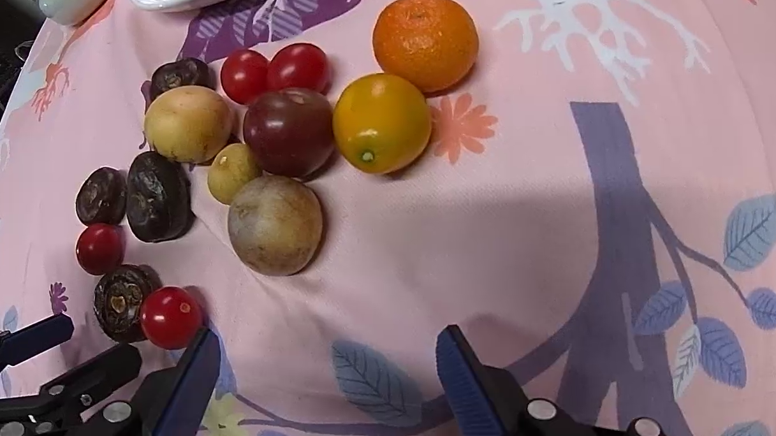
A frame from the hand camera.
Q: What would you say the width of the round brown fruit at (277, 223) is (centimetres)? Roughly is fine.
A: 4 cm
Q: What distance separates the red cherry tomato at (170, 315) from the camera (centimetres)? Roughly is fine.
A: 17 cm
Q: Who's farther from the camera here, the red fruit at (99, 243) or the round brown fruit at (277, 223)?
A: the red fruit
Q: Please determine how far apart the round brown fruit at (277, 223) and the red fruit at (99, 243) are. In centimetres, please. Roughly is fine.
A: 13 cm
